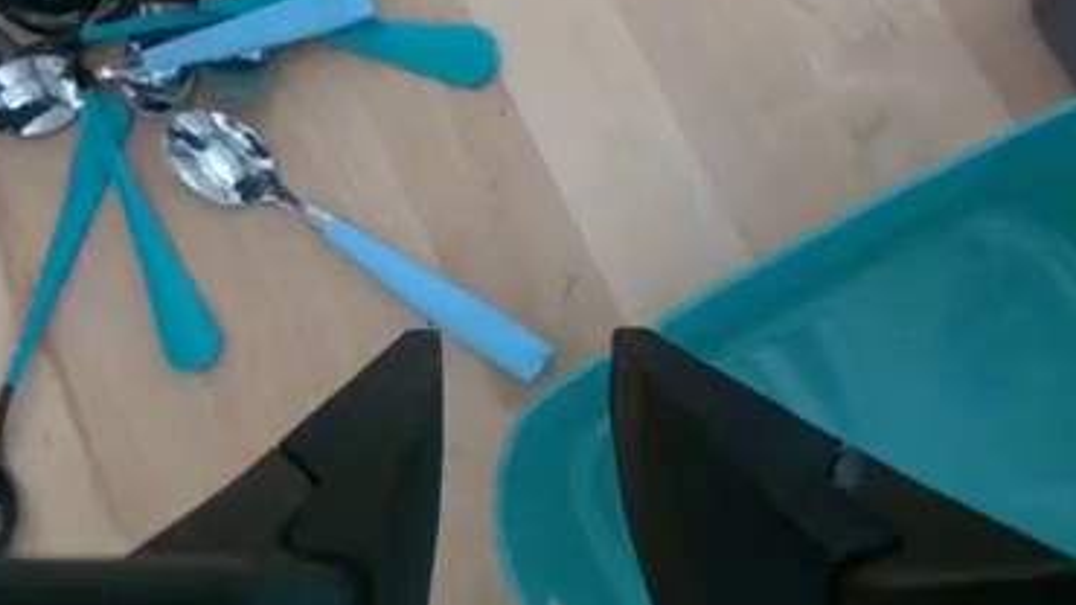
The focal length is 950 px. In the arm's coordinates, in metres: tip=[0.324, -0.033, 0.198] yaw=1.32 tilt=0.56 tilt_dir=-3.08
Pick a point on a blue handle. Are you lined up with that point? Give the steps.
Blue handle: pixel (481, 327)
Where the gripper would land: (573, 369)
Gap right in the picture ≈ -0.034 m
Gap up in the picture ≈ 0.014 m
Picture right, in the arm's axes = (cos(yaw), sin(yaw)) = (cos(1.32), sin(1.32)) = (0.248, 0.969)
Picture up, in the arm's axes = (-sin(yaw), cos(yaw)) = (-0.969, 0.248)
Move = gap right × picture right + gap up × picture up = -0.034 × (0.248, 0.969) + 0.014 × (-0.969, 0.248) = (-0.022, -0.029) m
Target = tip + move = (0.324, -0.033) + (-0.022, -0.029) = (0.302, -0.062) m
Distance to move = √((-0.022)² + (-0.029)²) = 0.036 m
Lined up (within 0.02 m)? 0.036 ≥ 0.02, so no
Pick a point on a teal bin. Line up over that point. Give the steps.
Teal bin: pixel (1025, 330)
Where the gripper would land: (573, 369)
Gap right in the picture ≈ 0.135 m
Gap up in the picture ≈ 0.012 m
Picture right, in the arm's axes = (cos(yaw), sin(yaw)) = (cos(1.32), sin(1.32)) = (0.248, 0.969)
Picture up, in the arm's axes = (-sin(yaw), cos(yaw)) = (-0.969, 0.248)
Move = gap right × picture right + gap up × picture up = 0.135 × (0.248, 0.969) + 0.012 × (-0.969, 0.248) = (0.022, 0.134) m
Target = tip + move = (0.324, -0.033) + (0.022, 0.134) = (0.346, 0.101) m
Distance to move = √(0.022² + 0.134²) = 0.136 m
Lined up before moving (within 0.02 m)? 0.136 ≥ 0.02, so no
